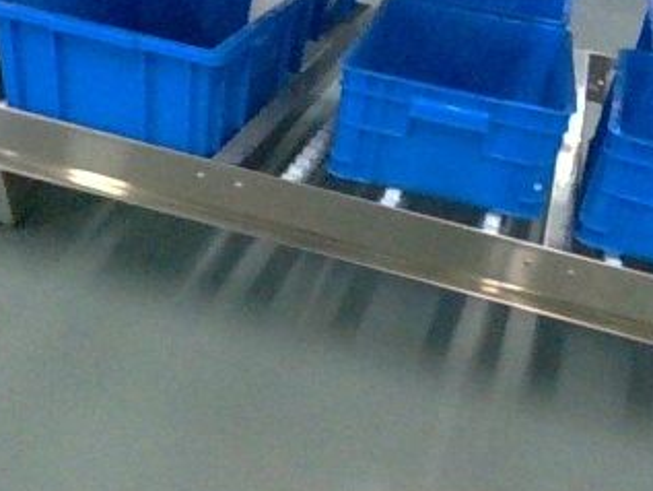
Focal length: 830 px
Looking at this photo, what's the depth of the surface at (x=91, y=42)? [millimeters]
1164 mm.

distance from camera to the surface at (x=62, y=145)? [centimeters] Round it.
125 cm.

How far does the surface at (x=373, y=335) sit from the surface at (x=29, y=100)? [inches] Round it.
27 in.

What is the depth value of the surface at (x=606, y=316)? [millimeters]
1128 mm.

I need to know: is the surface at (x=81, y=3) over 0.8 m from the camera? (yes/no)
Yes.

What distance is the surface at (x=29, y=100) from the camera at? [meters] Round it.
1.25 m.

